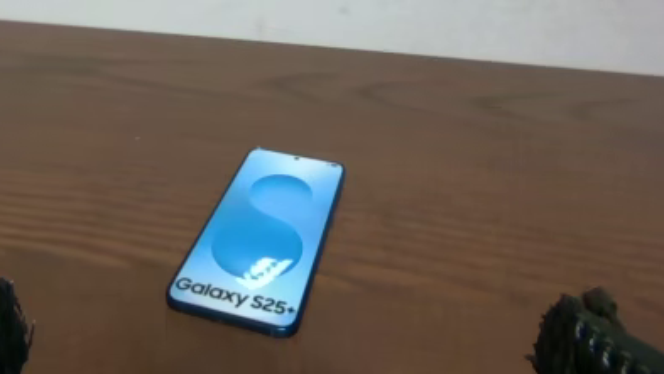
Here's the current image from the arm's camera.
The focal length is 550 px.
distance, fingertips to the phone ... 0.219 m
